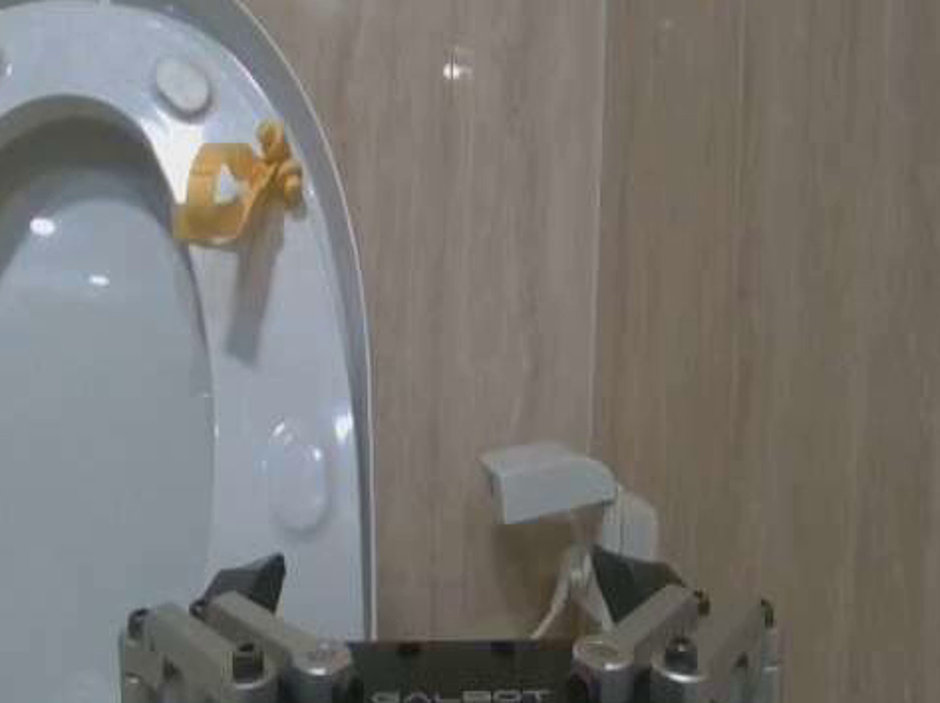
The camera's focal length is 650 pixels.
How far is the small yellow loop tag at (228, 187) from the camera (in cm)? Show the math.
Actual size ~ 7.0 cm
Opposite edges: (176, 210), (295, 159)
Size in pixels = sqrt((295 - 176)**2 + (210 - 159)**2) = 129 px
Depth = focal length * actual size / size in pixels = 650 * 7.0 / 129 = 35.3 cm
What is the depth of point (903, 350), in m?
0.393
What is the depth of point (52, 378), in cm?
39.7
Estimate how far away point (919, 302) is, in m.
0.386
